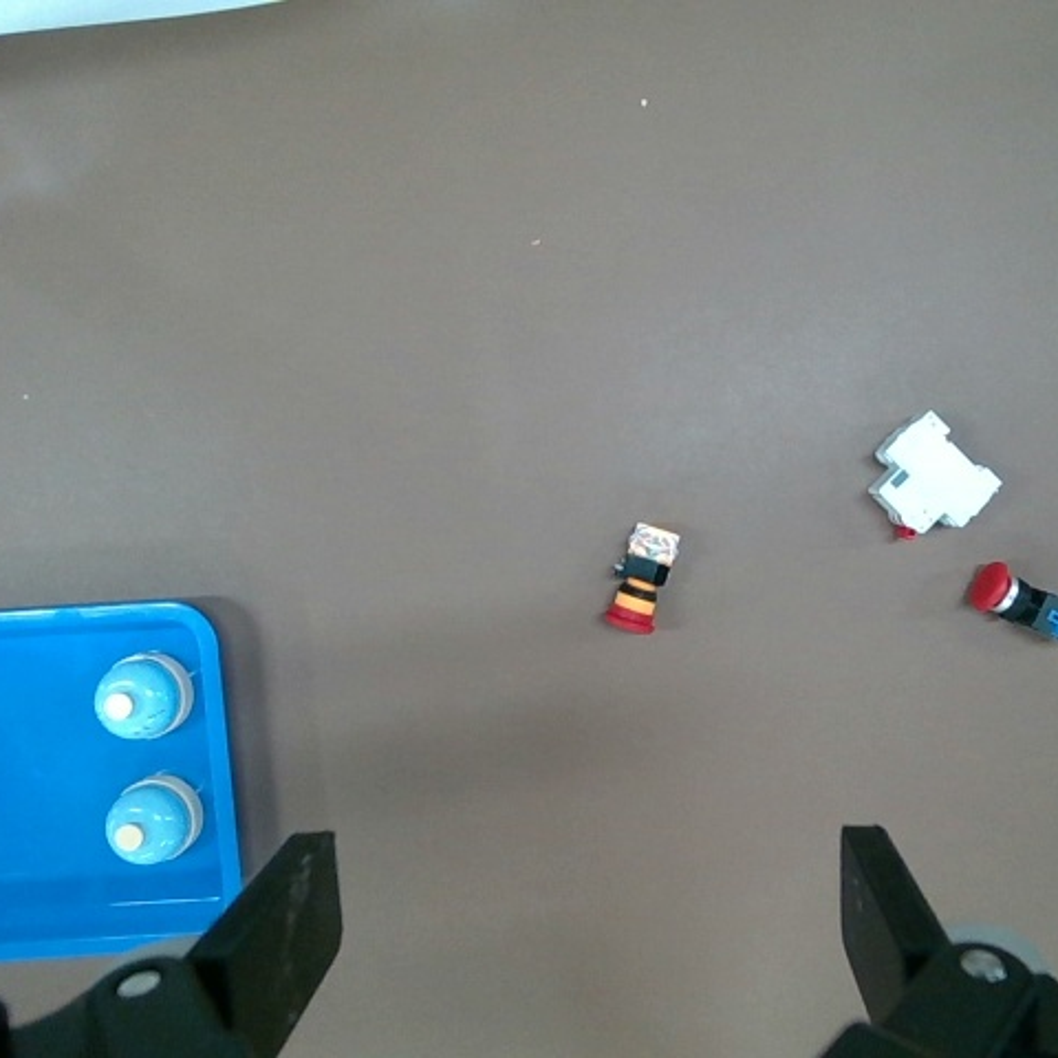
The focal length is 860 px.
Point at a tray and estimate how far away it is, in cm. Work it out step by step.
Location: (31, 772)
Opposite edges: (70, 606), (91, 952)
Size in the image = √((91 - 70)² + (952 - 606)²) = 347 px
True size ≈ 26.8 cm
Depth = focal length × true size / size in the image = 860 × 26.8 / 347 = 66.4 cm
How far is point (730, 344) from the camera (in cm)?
62.5
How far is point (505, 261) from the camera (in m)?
0.625
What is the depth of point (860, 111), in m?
0.612
